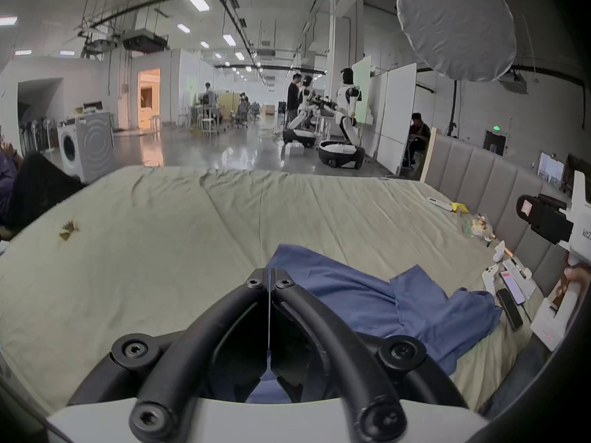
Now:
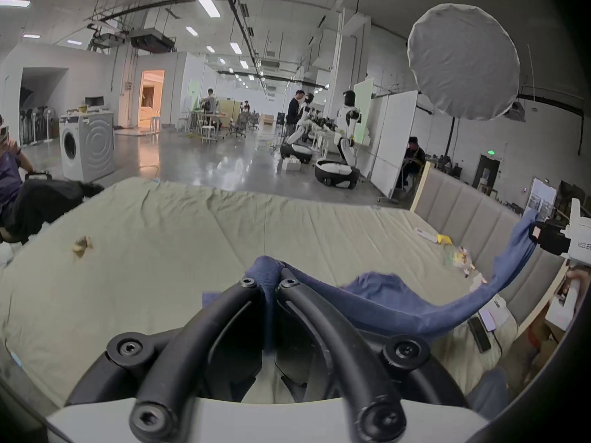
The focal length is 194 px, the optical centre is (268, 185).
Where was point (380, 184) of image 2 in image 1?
[387, 162]
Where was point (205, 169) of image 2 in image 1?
[209, 159]
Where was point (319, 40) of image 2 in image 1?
[312, 25]
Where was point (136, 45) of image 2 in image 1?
[129, 47]
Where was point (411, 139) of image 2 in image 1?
[415, 115]
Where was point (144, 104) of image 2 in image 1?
[143, 105]
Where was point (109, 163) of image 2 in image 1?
[109, 162]
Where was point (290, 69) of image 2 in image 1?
[286, 57]
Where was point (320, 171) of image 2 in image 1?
[324, 152]
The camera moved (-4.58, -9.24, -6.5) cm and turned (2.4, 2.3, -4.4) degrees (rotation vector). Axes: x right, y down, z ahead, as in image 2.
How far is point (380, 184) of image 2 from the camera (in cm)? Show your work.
Same point in image 1: (387, 162)
Lens distortion: too large to triangulate
Depth by eye ~ 307.5 cm
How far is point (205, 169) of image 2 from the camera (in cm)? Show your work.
Same point in image 1: (209, 159)
Lens distortion: small
With the camera's turn undone = (209, 159) rotated by (-2.4, -2.3, 4.4) degrees = (203, 162)
Parallax in y = 162 - 169 = -7 px, too small to triangulate
Depth by eye ~ 308.8 cm
